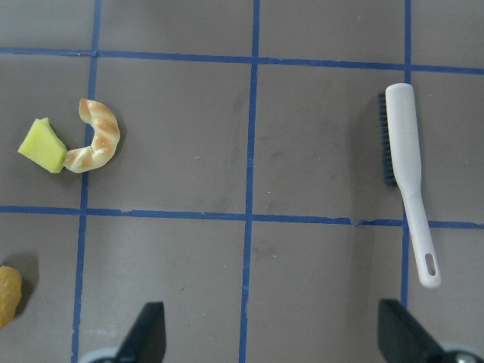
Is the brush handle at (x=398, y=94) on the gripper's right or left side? Right
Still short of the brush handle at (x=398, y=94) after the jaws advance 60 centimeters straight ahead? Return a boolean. False
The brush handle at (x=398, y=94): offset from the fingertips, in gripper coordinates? Right 20.0 centimeters, then up 14.4 centimeters, then forward 34.3 centimeters
